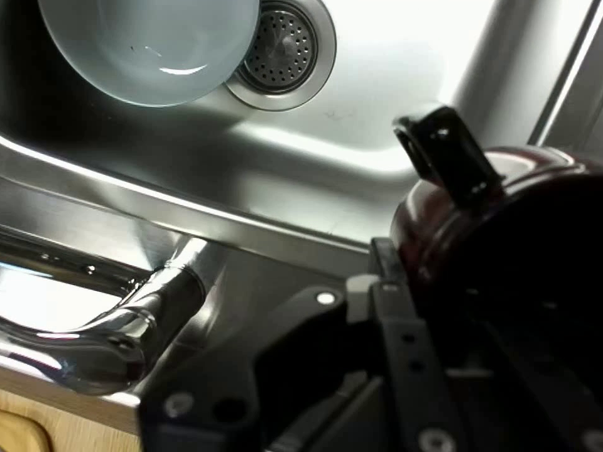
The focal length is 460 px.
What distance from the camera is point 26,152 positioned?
32.6 cm

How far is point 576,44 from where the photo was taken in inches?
11.50

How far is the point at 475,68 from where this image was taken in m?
0.413

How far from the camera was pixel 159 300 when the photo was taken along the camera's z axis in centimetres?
30.9

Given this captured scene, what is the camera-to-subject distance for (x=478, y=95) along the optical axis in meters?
0.413

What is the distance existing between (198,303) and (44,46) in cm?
27.3

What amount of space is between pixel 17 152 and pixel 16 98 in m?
0.087

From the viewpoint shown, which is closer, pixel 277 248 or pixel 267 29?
pixel 277 248

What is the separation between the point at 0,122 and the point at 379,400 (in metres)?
0.376

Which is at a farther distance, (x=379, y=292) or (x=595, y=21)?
(x=595, y=21)

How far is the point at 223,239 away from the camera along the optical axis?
1.074 feet

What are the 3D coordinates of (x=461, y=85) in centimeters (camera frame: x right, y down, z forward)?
(14.7, -12.9, 42.0)

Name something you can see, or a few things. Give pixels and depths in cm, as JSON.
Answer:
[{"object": "pale bowl", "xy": [157, 50], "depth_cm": 43.3}, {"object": "handle", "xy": [449, 154], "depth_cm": 13.4}]

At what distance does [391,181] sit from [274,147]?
120 mm

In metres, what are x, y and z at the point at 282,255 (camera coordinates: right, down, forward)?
(-0.013, 0.021, 0.325)

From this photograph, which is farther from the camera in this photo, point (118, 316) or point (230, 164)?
point (230, 164)

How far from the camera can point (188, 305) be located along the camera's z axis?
0.335m

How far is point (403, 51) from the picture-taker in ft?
1.380
